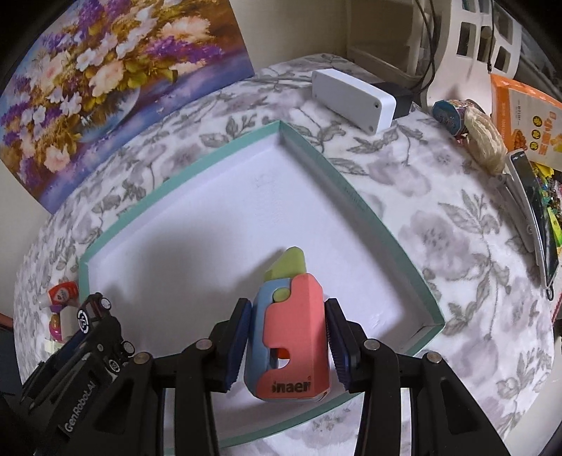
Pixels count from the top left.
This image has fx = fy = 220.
In this picture, how far from the camera is the point at (283, 260)? Answer in cm.

Maybe 14.4 cm.

the depth at the point at (275, 410)? Answer in cm.

That's 12.8 cm.

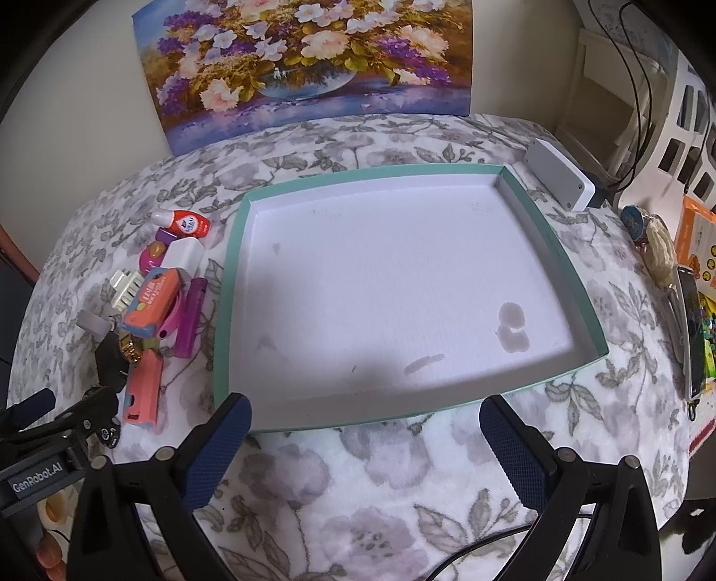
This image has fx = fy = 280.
In this picture, how far from the camera is the point at (424, 320)? Answer in cm.

Maybe 20.5 cm.

the depth at the point at (256, 284)? Answer in cm.

That's 23.2 cm.

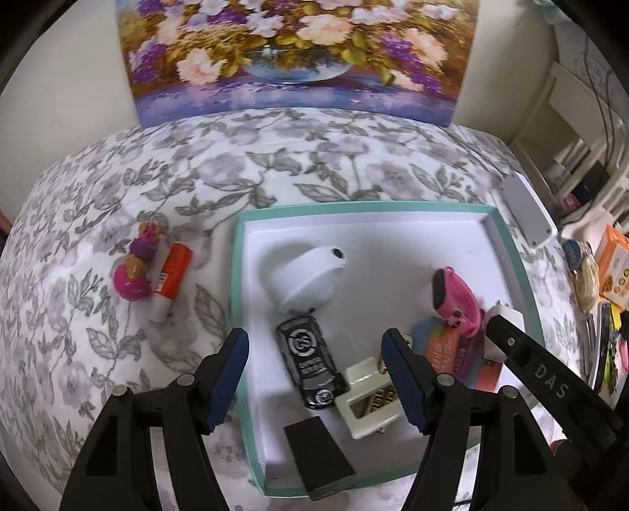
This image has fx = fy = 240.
In this picture, how far from the camera is the point at (392, 74)? Answer in cm.

Maybe 27.5 cm.

the depth at the point at (127, 293)? Answer in cm.

That's 17.3 cm.

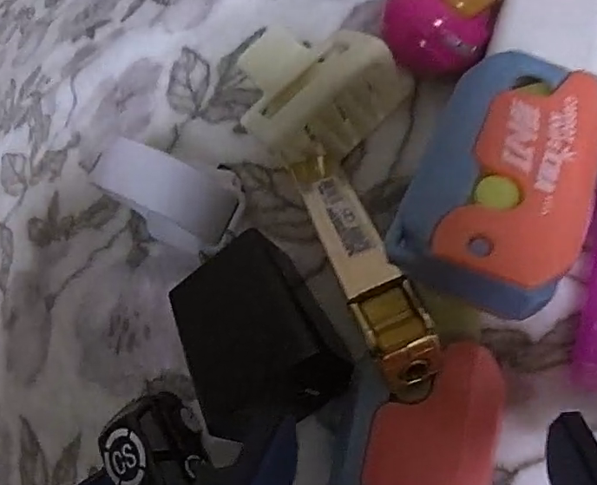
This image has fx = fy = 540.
In this picture, how far from the camera is the point at (466, 16)? Answer in cm.

Maybe 15.4 cm.

the depth at the point at (445, 355)? Answer in cm.

That's 12.8 cm.

